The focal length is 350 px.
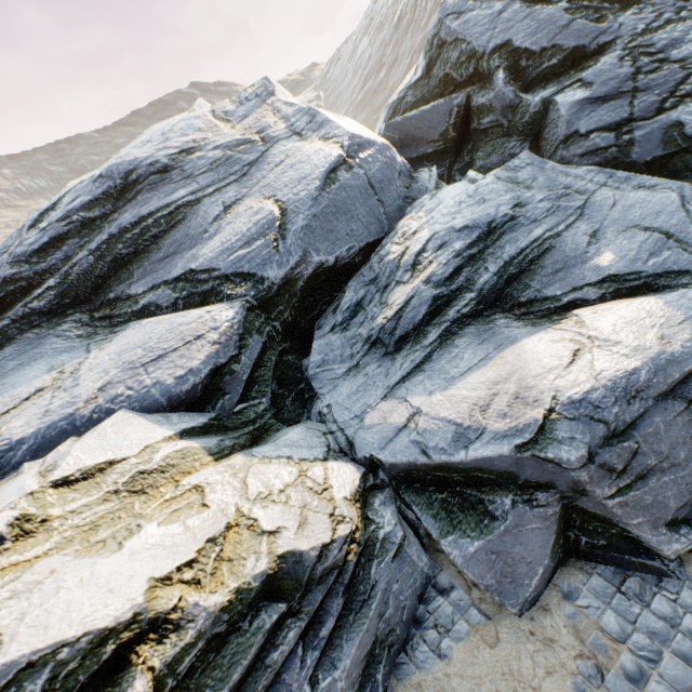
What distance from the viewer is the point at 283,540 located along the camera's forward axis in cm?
355

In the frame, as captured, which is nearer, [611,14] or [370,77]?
[611,14]

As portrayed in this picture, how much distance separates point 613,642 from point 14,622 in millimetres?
5352

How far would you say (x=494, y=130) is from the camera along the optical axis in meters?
10.1

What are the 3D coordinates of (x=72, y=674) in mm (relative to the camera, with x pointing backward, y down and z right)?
(-2402, 2278, -1896)

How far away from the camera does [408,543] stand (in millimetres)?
4391

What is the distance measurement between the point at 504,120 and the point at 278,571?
11.7 m

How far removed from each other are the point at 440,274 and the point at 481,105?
7.41m

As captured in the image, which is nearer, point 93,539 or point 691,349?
point 93,539

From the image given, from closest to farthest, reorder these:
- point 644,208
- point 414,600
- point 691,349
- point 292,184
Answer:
point 691,349
point 414,600
point 644,208
point 292,184

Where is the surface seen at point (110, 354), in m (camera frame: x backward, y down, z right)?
(-6.12, 0.14, -4.16)

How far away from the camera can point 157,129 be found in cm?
1181

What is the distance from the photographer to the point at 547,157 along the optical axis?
28.1ft

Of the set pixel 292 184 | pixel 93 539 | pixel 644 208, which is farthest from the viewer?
pixel 292 184

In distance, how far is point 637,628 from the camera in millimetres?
3639

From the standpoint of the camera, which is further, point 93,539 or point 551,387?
point 551,387

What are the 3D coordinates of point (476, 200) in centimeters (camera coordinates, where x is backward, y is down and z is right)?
(-671, -282, 253)

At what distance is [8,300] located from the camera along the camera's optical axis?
8992 mm

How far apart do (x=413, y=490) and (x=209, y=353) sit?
3.48m

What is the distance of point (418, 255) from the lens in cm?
638

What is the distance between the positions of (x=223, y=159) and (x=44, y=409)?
7347 mm

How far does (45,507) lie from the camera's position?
10.8 ft

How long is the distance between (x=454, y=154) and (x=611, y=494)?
11101 mm
